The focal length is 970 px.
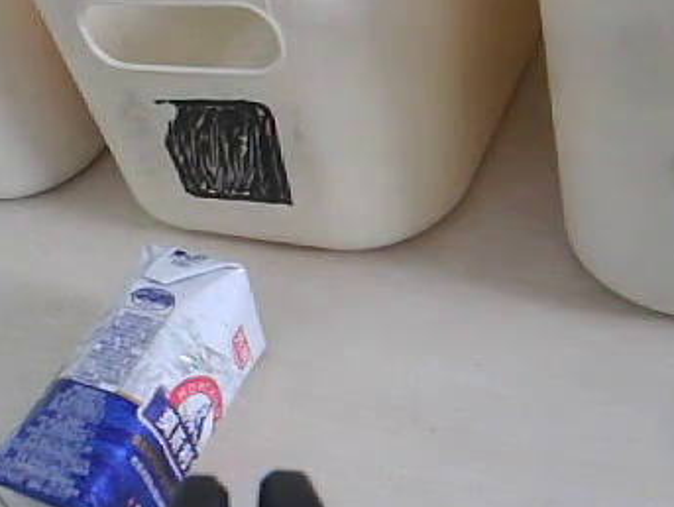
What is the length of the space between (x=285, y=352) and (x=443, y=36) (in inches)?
4.93

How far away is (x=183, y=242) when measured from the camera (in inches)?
16.39

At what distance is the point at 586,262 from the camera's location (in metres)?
0.349

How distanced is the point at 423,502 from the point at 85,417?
0.107 metres

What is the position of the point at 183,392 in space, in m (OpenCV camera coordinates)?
(-0.049, 0.044, 0.303)

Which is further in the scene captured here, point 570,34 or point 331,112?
point 331,112

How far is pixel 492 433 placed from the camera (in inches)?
12.43

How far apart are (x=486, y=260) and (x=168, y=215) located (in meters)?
0.135

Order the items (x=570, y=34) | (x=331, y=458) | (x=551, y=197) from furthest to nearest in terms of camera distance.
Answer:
1. (x=551, y=197)
2. (x=331, y=458)
3. (x=570, y=34)

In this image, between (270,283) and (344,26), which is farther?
(270,283)

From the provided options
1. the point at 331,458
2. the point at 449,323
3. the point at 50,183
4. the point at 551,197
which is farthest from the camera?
the point at 50,183

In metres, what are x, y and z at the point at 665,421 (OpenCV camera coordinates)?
(0.100, 0.052, 0.309)

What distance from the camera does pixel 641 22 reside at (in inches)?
10.25

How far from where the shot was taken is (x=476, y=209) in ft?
1.316

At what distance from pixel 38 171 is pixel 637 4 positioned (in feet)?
0.973

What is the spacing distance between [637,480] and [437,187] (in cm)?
13.3

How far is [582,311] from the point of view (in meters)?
0.349

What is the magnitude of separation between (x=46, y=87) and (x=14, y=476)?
214 millimetres

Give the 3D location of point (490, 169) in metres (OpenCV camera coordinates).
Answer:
(0.064, -0.035, 0.418)

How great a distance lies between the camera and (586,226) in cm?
33.6

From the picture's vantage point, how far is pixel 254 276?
39.4cm

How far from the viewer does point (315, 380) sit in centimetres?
34.6
